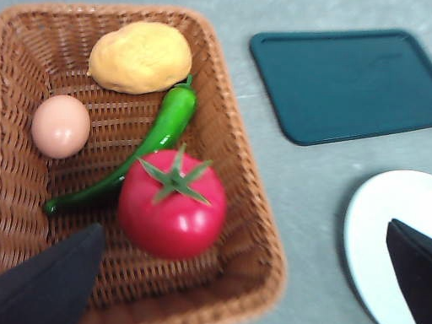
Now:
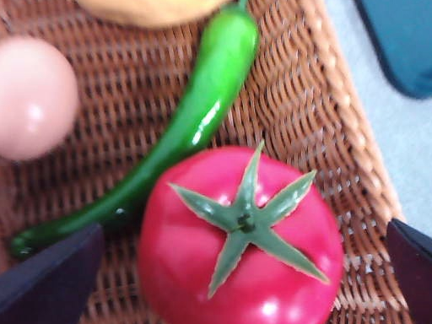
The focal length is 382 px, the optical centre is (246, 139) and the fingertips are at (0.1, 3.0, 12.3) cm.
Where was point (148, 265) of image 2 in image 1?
[124, 205]
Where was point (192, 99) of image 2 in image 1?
[155, 131]
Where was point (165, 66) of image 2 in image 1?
[141, 116]
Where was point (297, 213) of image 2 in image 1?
[202, 181]
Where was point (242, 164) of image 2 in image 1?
[174, 155]
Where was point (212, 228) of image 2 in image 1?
[156, 182]
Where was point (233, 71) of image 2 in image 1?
[180, 117]
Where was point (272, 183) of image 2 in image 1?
[189, 166]
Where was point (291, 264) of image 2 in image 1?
[195, 198]
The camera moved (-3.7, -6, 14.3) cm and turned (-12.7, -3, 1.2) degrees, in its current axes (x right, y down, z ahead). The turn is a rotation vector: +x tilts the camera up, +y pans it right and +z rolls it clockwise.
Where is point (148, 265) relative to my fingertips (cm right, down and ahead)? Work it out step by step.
Match in image 1: (124, 205)
Lens distortion: small
With the camera's turn undone = (124, 205) rotated by (12.7, 3, -1.2) degrees = (148, 122)
Shift in y = 122 - 265 = -143 px
Pixels from centre = 122 - 139 = -17 px
Depth = (focal length * move down - pixels from centre * move ahead) / shift = (382 * (-6) - (-17) * 14.3) / (-143) = (-2292 - (-243.1)) / (-143) = -2048.9 / (-143) = 14.3 cm
Right of the camera = (x - centre x) * depth / focal length = (148 - 246) * 14.3 / 382 = -3.7 cm
Down from the camera = (y - centre y) * depth / focal length = (265 - 139) * 14.3 / 382 = 4.7 cm
Offset = (right, down, depth) - fingertips = (-3.7, 4.7, 14.3) - (0.1, 3.0, 12.3) = (-3.8, 1.7, 2.0) cm
Between the fingers? no
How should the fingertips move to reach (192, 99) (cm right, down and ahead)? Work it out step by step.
Match in image 1: (155, 131)
Lens distortion: small
With the camera's turn undone = (155, 131) rotated by (12.7, 3, -1.2) degrees = (173, 47)
Shift in y = 47 - 99 = -52 px
Pixels from centre = 47 - 139 = -92 px
Depth = (focal length * move down - pixels from centre * move ahead) / shift = (382 * (-6) - (-92) * 14.3) / (-52) = (-2292 - (-1315.6)) / (-52) = -976.4 / (-52) = 18.8 cm
Right of the camera = (x - centre x) * depth / focal length = (192 - 246) * 18.8 / 382 = -2.7 cm
Down from the camera = (y - centre y) * depth / focal length = (99 - 139) * 18.8 / 382 = -2.0 cm
Offset = (right, down, depth) - fingertips = (-2.7, -2.0, 18.8) - (0.1, 3.0, 12.3) = (-2.8, -5.0, 6.5) cm
Between the fingers? no
